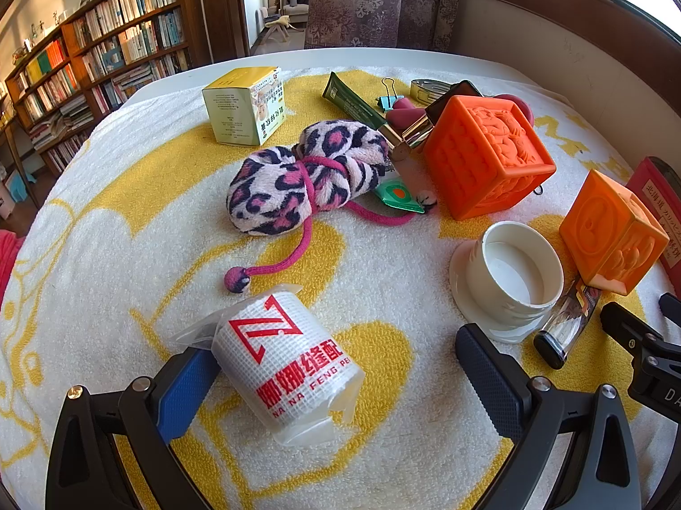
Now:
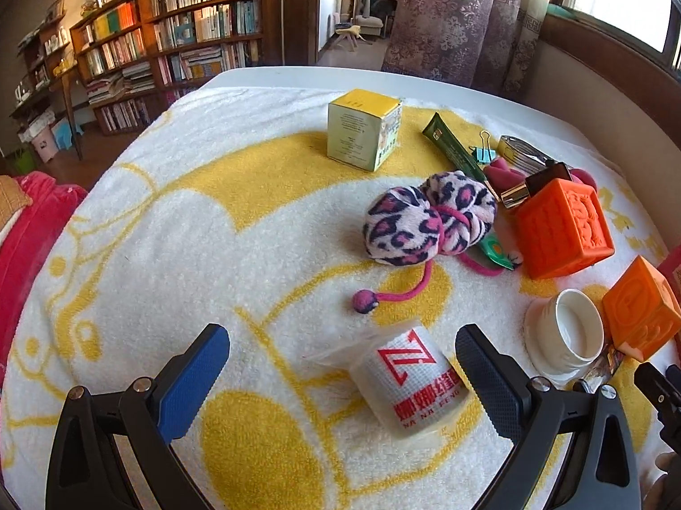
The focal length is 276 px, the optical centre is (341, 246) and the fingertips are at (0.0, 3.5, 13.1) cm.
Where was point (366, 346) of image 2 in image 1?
[219, 319]
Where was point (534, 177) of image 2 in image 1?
[435, 105]
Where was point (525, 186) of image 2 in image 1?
[427, 117]
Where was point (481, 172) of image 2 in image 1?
[380, 117]
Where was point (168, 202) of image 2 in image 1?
[83, 225]
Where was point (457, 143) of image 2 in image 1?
[354, 95]
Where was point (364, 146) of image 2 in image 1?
[243, 122]
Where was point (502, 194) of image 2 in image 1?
[403, 134]
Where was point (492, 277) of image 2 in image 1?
[399, 226]
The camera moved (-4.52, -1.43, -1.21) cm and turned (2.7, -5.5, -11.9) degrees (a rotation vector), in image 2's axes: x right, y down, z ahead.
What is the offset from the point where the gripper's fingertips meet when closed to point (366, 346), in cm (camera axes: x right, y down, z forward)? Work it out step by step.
Match in image 1: (219, 319)
Lens distortion: too large to triangulate
Depth by eye ≈ 10.4 cm
Right of the camera ≈ 1.0 cm
Down from the camera ≈ 4.0 cm
Offset = (right, down, depth) - fingertips = (1.0, 4.0, 10.4) - (0.0, 3.5, 13.1) = (1.0, 0.5, -2.7) cm
Between the fingers? maybe
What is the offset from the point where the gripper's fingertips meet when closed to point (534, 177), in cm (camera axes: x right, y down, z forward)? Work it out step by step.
Match in image 1: (435, 105)
Lens distortion: too large to triangulate
Depth by eye ≈ 14.2 cm
Right of the camera ≈ 12.4 cm
Down from the camera ≈ -4.4 cm
Offset = (right, down, depth) - fingertips = (12.4, -4.4, 14.2) - (0.0, 3.5, 13.1) = (12.4, -7.9, 1.1) cm
Between the fingers? no
